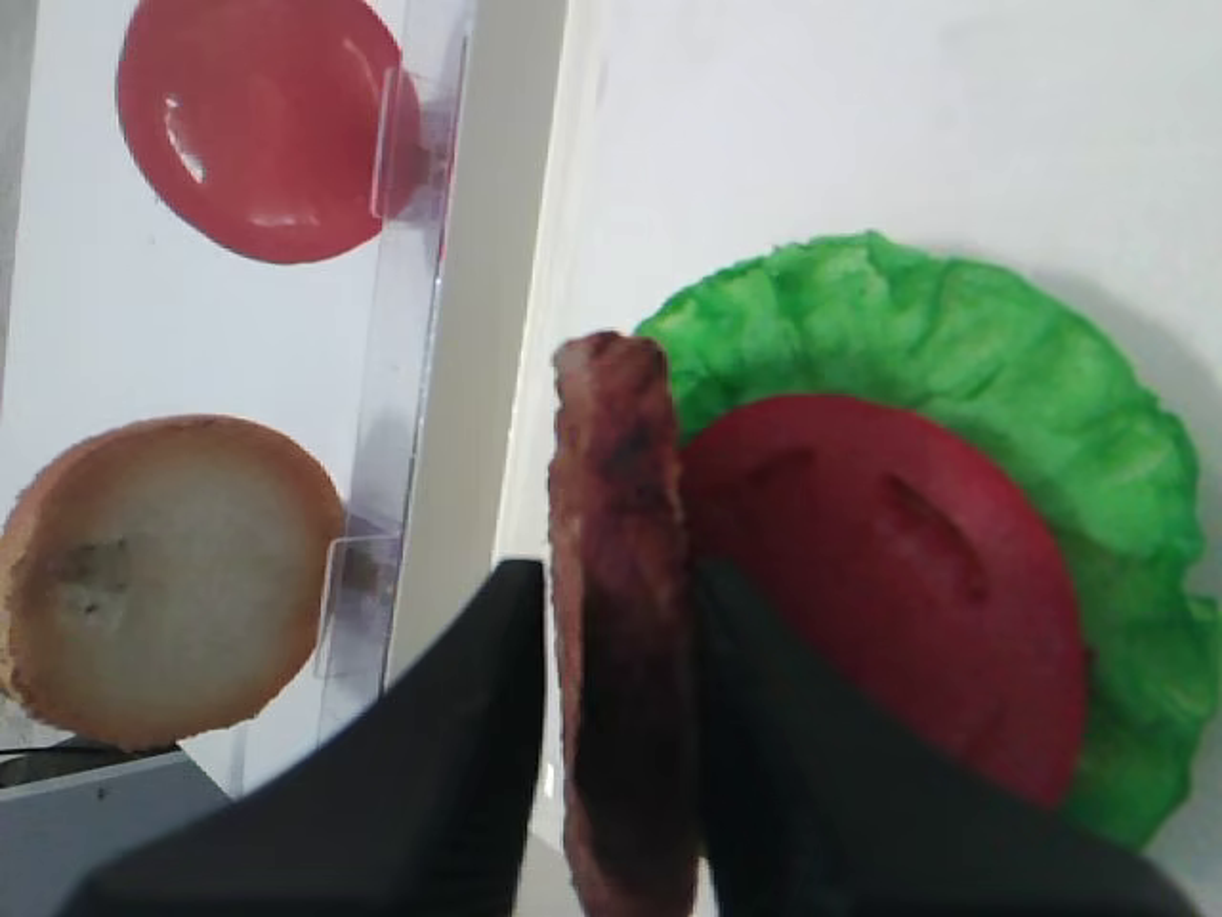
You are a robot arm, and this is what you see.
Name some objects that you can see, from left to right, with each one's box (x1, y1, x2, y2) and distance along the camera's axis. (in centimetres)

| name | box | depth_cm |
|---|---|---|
| clear plastic container | [0, 0, 472, 795] | 45.4 |
| red toy tomato slice | [116, 0, 399, 264] | 24.2 |
| clear plastic container | [498, 0, 1222, 915] | 15.9 |
| green toy lettuce | [638, 233, 1222, 846] | 14.7 |
| red toy tomato slice | [684, 395, 1086, 806] | 14.4 |

